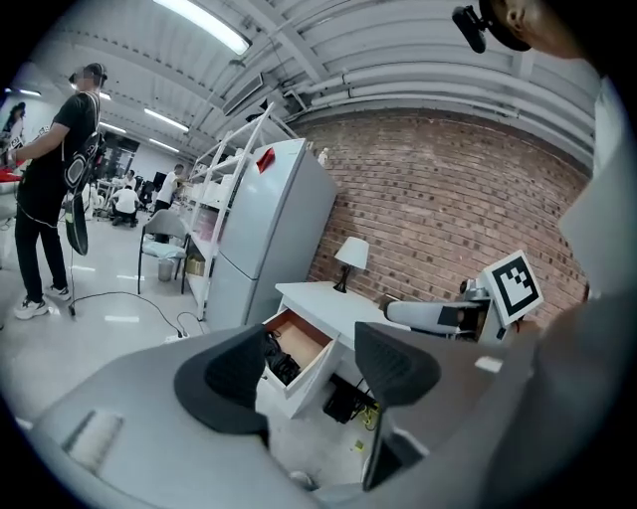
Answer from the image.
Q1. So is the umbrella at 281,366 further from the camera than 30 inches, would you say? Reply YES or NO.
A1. NO

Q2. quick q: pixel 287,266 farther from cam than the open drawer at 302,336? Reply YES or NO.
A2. YES

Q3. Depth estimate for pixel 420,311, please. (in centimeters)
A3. 12.8

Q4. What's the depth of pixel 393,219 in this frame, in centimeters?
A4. 100.8

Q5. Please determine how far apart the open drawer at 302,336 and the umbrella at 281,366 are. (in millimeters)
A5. 244

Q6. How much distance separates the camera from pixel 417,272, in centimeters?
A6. 88.3

